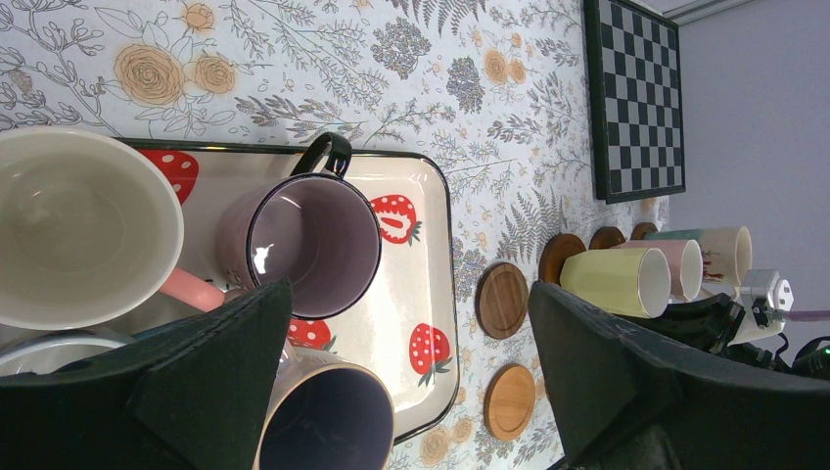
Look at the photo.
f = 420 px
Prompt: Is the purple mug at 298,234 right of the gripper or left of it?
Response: Left

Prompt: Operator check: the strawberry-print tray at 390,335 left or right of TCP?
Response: Left

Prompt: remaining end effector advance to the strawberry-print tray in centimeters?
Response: About 10.4 centimeters

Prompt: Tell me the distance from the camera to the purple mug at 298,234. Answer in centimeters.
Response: About 33.3 centimeters

